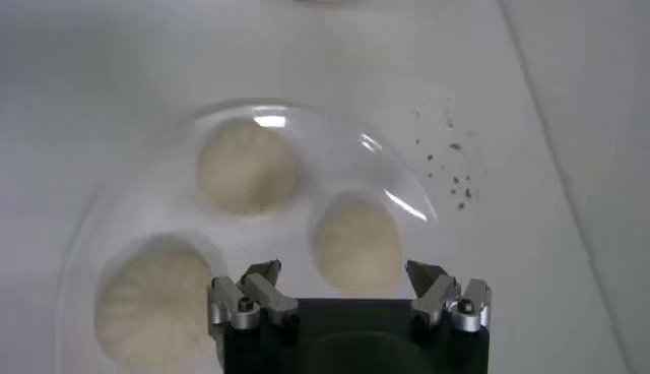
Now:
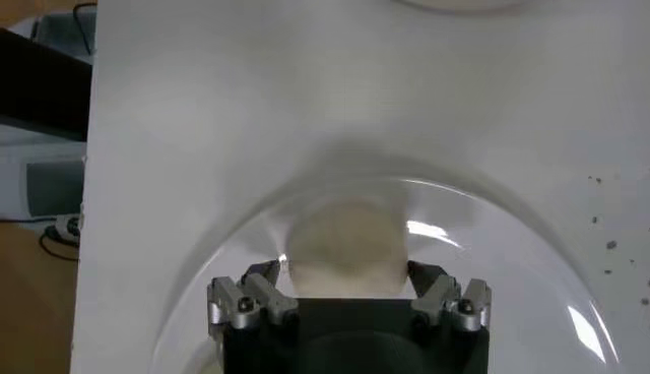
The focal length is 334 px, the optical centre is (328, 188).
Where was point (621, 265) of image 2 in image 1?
[437, 172]
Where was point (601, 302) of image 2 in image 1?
[427, 196]
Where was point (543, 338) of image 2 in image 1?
[391, 221]
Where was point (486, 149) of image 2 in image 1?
[342, 93]
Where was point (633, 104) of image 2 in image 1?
[434, 67]
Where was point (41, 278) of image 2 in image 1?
out of view
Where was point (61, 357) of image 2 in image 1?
out of view
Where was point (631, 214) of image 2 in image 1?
[439, 137]
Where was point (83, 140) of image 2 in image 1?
out of view
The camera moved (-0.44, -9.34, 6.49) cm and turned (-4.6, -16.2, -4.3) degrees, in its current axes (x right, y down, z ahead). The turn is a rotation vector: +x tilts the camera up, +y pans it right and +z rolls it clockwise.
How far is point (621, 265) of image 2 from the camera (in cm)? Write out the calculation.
Same point in image 1: (437, 172)
Lens distortion: small
With the camera's turn undone = (437, 172) rotated by (4.6, 16.2, 4.3) degrees = (559, 154)
Shift in y = 154 - 265 = -111 px
Pixels from centre = 154 - 188 = -34 px
Depth = (focal length · move down - pixels from centre · move ahead) / shift = (334 · (-9.34) - (-34) · 6.49) / (-111) = (-3119.56 - (-220.66)) / (-111) = -2898.9 / (-111) = 26.1 cm
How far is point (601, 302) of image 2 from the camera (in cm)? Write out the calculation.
Same point in image 1: (427, 196)
Lens distortion: small
With the camera's turn undone = (427, 196) rotated by (4.6, 16.2, 4.3) degrees = (543, 181)
Shift in y = 181 - 302 = -121 px
Pixels from centre = 181 - 188 = -7 px
Depth = (focal length · move down - pixels from centre · move ahead) / shift = (334 · (-9.34) - (-7) · 6.49) / (-121) = (-3119.56 - (-45.43)) / (-121) = -3074.13 / (-121) = 25.4 cm
